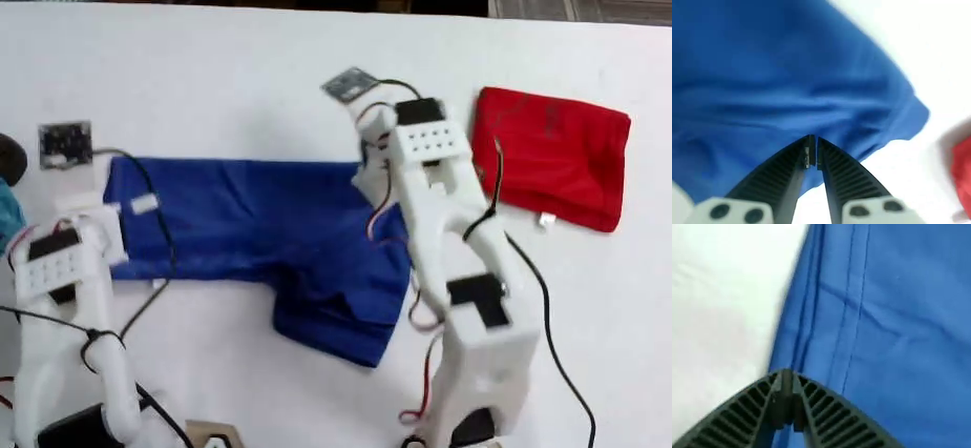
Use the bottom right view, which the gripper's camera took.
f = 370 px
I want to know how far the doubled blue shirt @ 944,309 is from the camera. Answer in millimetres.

180

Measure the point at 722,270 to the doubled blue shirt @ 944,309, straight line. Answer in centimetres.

11.0

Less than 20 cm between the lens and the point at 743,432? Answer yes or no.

Yes.

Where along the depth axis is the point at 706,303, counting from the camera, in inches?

7.3

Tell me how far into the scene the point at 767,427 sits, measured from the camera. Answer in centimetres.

10.9

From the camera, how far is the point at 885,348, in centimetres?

17.9

